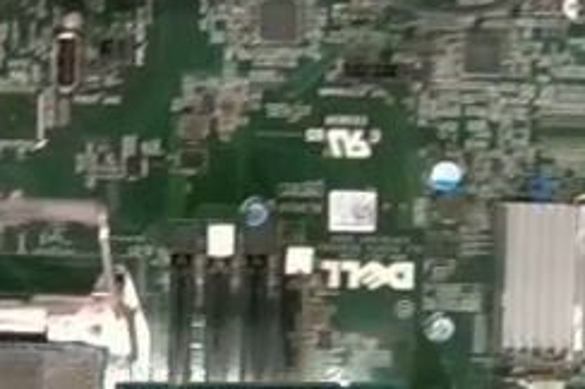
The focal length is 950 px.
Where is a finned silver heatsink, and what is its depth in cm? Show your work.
Pixel: (581, 265)
Edges: (578, 354), (582, 205)
Size in the image = sqrt((582 - 578)**2 + (354 - 205)**2) = 149 px
Actual size ~ 4.2 cm
Distance = focal length * actual size / size in the image = 950 * 4.2 / 149 = 26.8 cm
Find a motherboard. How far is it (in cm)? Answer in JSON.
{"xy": [320, 186], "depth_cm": 27.0}
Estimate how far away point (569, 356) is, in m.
0.271
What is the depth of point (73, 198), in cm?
27.0
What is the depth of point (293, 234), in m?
0.271
